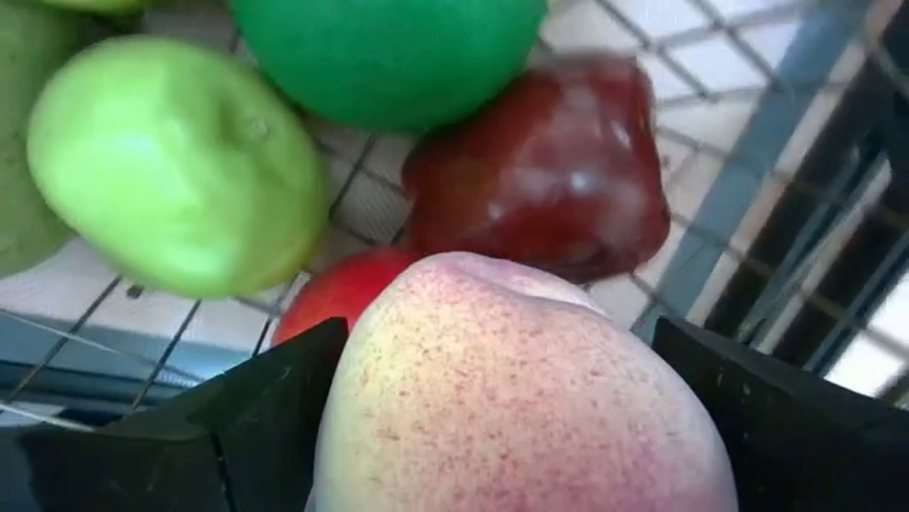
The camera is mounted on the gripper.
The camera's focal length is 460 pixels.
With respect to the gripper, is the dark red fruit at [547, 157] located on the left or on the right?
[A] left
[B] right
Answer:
[B]
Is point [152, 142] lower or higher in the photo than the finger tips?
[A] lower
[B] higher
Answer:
[B]
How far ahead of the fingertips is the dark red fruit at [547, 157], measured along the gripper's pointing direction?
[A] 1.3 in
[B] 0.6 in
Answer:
[A]
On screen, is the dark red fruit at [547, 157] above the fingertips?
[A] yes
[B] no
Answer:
[A]
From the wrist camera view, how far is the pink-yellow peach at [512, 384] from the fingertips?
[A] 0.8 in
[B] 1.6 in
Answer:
[B]
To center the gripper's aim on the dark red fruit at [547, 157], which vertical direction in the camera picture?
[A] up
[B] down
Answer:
[A]
